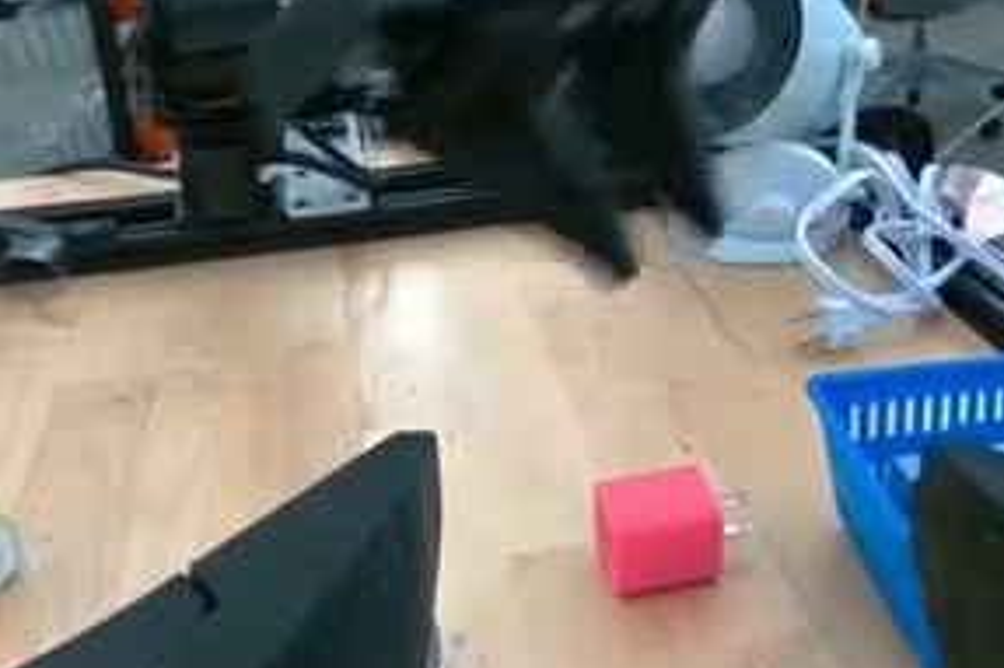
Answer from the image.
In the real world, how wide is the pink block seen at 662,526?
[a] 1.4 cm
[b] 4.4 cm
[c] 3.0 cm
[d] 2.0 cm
[b]
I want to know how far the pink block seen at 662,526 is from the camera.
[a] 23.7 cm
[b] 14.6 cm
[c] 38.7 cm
[c]
